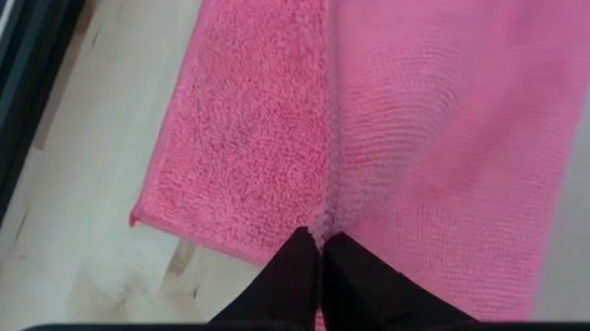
In this image, the depth of the surface at [555, 173] is roughly 15.4 centimetres.
Between the surface at [215, 77] and the surface at [529, 8], the one that lies farther from the camera is the surface at [215, 77].
Taking depth into account, the surface at [39, 131] and the surface at [555, 173] are 23.5 centimetres apart.
Measured from the camera, the surface at [39, 131] is 20.0 centimetres away.
